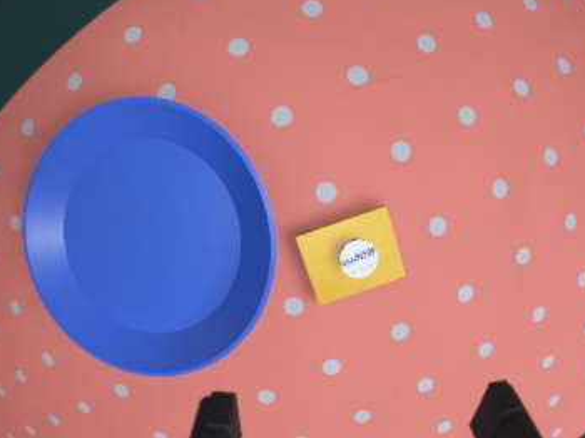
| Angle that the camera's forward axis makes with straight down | 7° |
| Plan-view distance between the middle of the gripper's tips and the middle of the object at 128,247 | 14 cm |
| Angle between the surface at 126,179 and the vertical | 90° |
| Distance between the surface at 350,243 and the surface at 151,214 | 14 cm |
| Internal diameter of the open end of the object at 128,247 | 19 cm |
